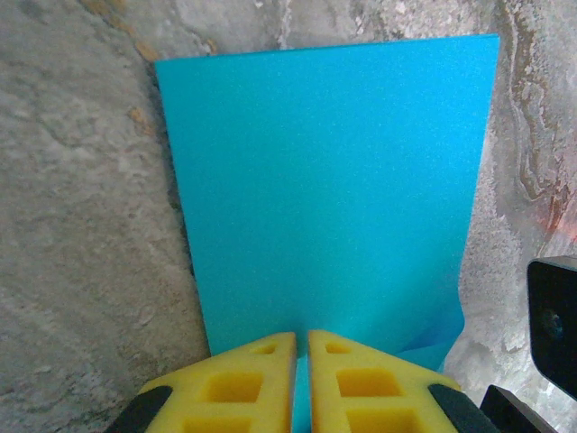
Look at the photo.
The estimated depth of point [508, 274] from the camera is 16.5 cm.
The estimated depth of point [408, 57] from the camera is 7.9 cm.
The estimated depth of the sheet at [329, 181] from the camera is 7.9 cm.
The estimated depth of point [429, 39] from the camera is 8.1 cm.
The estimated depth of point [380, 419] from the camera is 5.8 cm.
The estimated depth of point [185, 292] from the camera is 7.0 cm.
